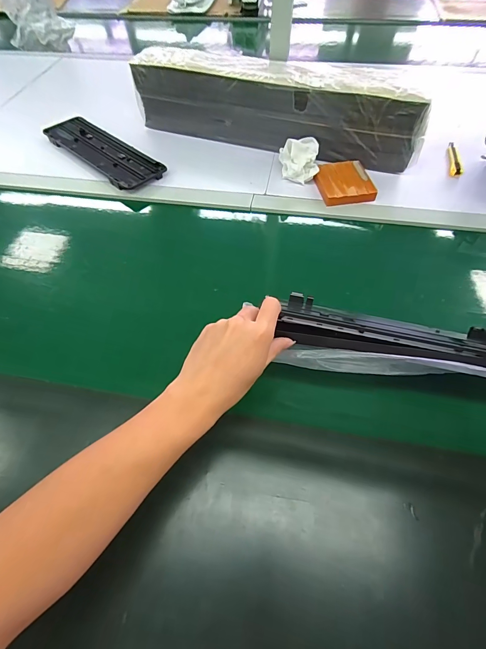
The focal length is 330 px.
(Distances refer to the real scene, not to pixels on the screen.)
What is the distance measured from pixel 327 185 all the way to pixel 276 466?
0.517 meters

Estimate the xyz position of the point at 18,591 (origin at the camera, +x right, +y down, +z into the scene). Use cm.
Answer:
(-15.4, 18.2, 22.5)

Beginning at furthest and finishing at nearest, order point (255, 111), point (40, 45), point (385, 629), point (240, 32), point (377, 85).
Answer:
point (240, 32)
point (40, 45)
point (255, 111)
point (377, 85)
point (385, 629)

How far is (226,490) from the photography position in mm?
361

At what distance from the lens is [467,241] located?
27.81 inches

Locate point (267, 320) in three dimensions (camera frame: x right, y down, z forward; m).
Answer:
(0.025, -0.004, 0.329)

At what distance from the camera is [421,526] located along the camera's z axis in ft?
1.077

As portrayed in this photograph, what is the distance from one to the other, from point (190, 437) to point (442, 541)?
0.877 ft

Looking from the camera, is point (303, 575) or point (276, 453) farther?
point (276, 453)

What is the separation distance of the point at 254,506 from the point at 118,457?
0.160m

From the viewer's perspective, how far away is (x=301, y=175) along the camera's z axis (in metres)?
0.652

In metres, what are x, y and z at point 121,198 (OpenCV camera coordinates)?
(-0.252, -0.261, 0.683)

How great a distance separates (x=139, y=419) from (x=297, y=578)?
21.6 centimetres

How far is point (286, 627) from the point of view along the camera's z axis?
299 mm

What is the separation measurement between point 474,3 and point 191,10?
110.6cm

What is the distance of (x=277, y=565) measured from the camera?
32.3cm

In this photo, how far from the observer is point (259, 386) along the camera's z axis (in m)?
0.411

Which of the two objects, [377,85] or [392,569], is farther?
[377,85]

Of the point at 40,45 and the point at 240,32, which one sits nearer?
the point at 40,45

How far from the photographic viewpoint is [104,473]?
0.272 m

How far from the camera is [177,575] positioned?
1.057 feet

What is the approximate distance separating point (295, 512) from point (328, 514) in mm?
33

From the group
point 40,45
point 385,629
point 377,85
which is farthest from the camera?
point 40,45
